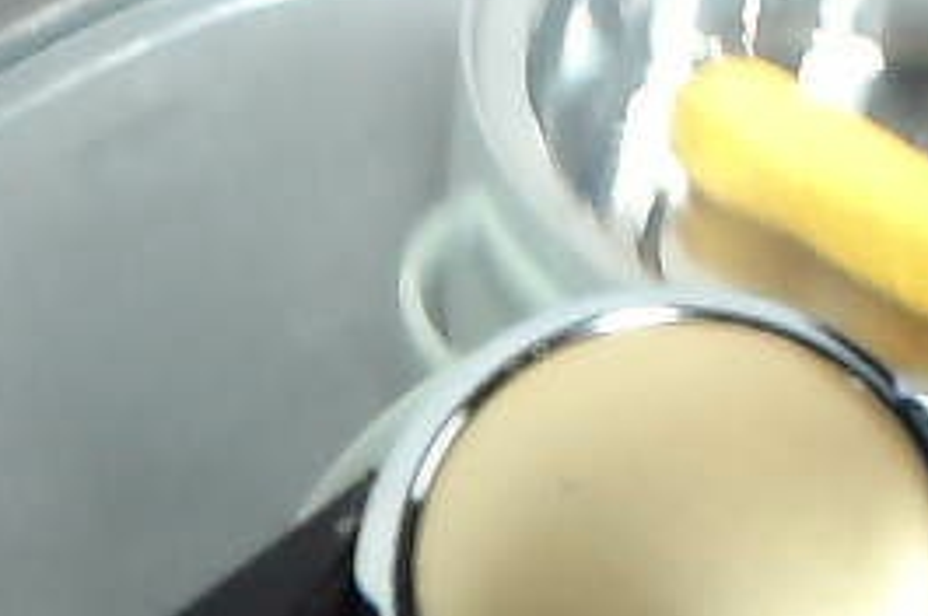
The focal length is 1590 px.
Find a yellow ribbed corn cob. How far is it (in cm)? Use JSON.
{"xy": [800, 162], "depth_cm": 41.9}
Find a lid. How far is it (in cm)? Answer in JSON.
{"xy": [54, 344], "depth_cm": 46.0}
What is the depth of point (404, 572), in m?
0.101
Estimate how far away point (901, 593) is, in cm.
10.0
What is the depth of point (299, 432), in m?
0.472
